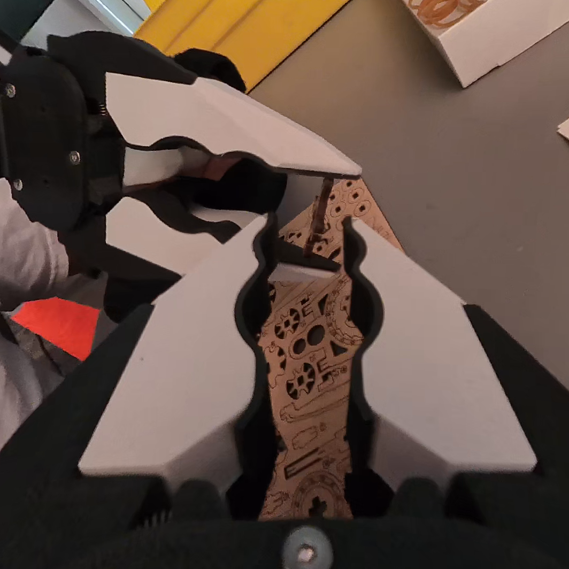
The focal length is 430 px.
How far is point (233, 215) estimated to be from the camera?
0.201m

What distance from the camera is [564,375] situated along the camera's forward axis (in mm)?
128

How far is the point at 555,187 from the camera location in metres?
0.155

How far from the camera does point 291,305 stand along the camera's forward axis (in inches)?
8.74

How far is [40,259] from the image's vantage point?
0.370 meters

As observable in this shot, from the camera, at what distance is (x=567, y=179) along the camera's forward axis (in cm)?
15.3

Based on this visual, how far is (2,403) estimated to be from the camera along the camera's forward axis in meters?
0.282

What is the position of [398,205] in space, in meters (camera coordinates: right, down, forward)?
(0.056, -0.040, 0.206)

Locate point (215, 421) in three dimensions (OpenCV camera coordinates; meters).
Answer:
(-0.011, 0.022, 0.072)

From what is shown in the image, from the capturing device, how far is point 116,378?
81 mm

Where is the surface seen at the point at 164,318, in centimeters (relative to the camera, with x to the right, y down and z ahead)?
(-2.5, 0.6, 9.4)

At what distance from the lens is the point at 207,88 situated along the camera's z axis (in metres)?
0.146
